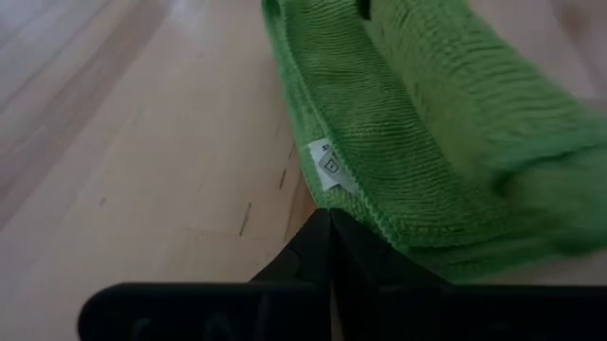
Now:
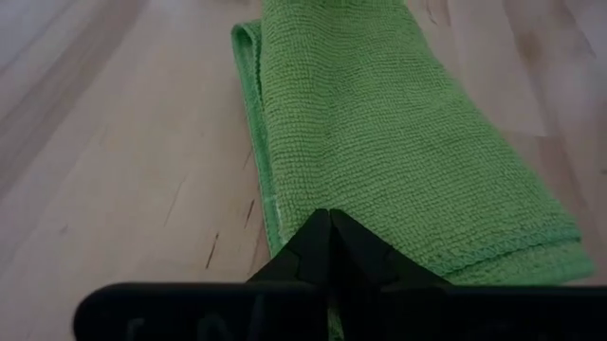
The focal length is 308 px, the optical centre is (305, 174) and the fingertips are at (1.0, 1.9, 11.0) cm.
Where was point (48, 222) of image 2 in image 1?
[86, 199]
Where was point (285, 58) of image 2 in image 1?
[313, 18]
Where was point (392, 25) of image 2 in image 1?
out of view
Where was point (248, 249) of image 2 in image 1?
[282, 216]
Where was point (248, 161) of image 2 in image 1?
[281, 126]
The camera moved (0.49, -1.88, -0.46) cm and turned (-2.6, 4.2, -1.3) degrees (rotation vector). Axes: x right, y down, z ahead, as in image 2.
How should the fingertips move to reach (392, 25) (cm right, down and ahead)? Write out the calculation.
Match in image 1: out of view, so can't triangulate
Depth ≈ 15.7 cm
Right of the camera = (x - centre x) * depth / focal length = (392 - 305) * 15.7 / 308 = 4.4 cm
Down from the camera = (y - centre y) * depth / focal length = (25 - 174) * 15.7 / 308 = -7.6 cm
From the fingertips = (right, down, depth) - fingertips = (4.4, -7.6, 15.7) - (1.0, 1.9, 11.0) = (3.4, -9.5, 4.7) cm
Between the fingers? no
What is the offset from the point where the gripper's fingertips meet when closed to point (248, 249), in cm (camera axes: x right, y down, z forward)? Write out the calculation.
Match in image 1: (282, 216)
Lens distortion: small
Without the rotation = (282, 216) rotated by (2.6, -4.2, 1.3) degrees = (259, 201)
Parallax in y = 201 - 249 = -48 px
Pixels from centre = 201 - 174 = 27 px
Depth = (focal length * move down - pixels from centre * move ahead) / parallax = (308 * (-1.88) - 27 * (-0.46)) / (-48) = (-579.04 - (-12.42)) / (-48) = -566.62 / (-48) = 11.8 cm
Right of the camera = (x - centre x) * depth / focal length = (248 - 305) * 11.8 / 308 = -2.2 cm
Down from the camera = (y - centre y) * depth / focal length = (249 - 174) * 11.8 / 308 = 2.9 cm
From the fingertips = (right, down, depth) - fingertips = (-2.2, 2.9, 11.8) - (1.0, 1.9, 11.0) = (-3.2, 1.0, 0.8) cm
Between the fingers? maybe
